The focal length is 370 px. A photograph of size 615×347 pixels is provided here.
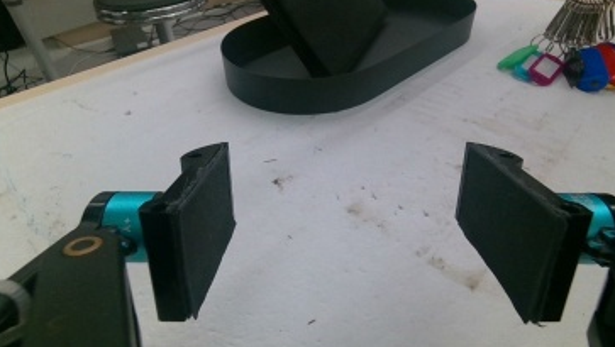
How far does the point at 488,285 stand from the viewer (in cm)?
16.7

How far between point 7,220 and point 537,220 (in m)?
0.262

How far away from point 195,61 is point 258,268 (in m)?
0.263

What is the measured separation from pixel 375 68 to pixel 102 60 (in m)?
2.037

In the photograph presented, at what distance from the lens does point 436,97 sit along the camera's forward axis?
0.970 feet

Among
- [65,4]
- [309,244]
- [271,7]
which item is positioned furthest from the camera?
[65,4]

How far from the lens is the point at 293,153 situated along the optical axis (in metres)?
0.249

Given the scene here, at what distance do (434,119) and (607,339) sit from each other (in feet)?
0.719

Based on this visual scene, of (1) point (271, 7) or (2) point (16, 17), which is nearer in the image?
(1) point (271, 7)

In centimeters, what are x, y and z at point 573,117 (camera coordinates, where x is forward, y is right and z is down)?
(26.4, 19.6, -4.1)

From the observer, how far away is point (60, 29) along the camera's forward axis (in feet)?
4.856

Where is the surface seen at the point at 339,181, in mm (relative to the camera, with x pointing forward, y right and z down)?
(225, 20, 5)

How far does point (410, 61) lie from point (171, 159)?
0.210m

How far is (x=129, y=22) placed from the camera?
985 mm

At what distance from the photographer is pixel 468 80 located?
315mm

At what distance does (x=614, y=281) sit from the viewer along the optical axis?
0.065 metres

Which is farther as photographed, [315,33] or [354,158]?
[315,33]

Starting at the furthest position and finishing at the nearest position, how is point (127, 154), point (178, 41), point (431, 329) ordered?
point (178, 41), point (127, 154), point (431, 329)

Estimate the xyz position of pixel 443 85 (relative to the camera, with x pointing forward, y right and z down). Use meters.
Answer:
(0.310, 0.116, -0.075)

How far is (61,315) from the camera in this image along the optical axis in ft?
0.174

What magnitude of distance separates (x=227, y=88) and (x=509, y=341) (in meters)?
0.272

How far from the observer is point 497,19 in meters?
0.426

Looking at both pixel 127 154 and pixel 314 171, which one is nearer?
pixel 314 171
